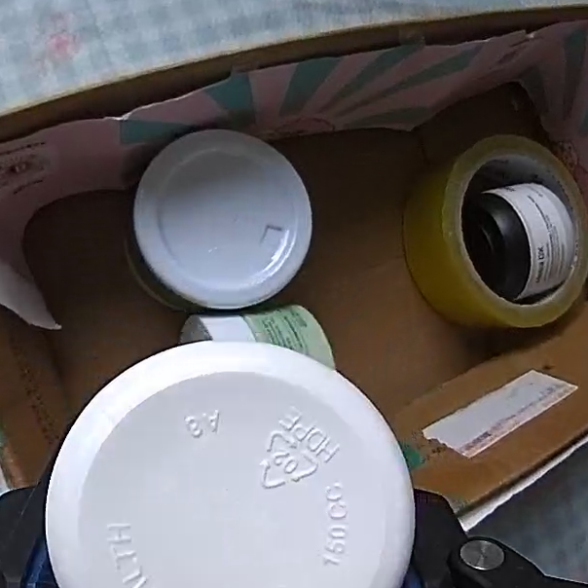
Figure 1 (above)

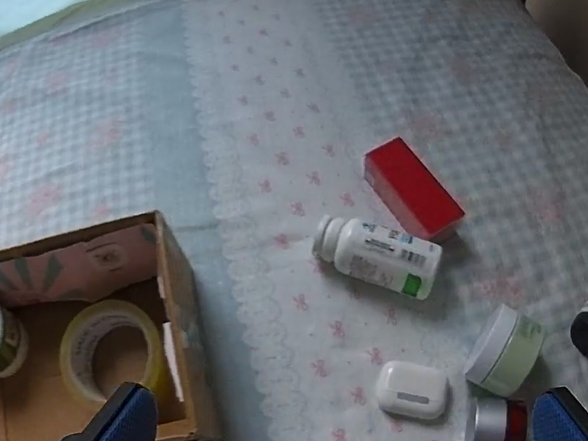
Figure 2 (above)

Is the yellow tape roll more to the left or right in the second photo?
left
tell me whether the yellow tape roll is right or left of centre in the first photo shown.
right
